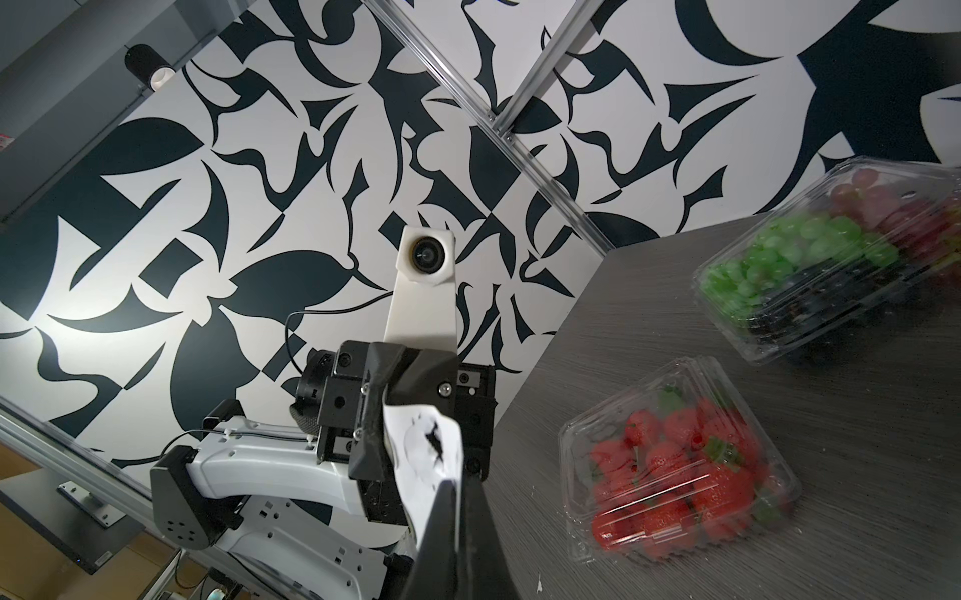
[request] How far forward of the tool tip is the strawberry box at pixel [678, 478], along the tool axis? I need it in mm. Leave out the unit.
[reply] 150
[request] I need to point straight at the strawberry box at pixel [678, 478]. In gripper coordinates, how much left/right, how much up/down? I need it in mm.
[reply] 198 to the right / 186 down
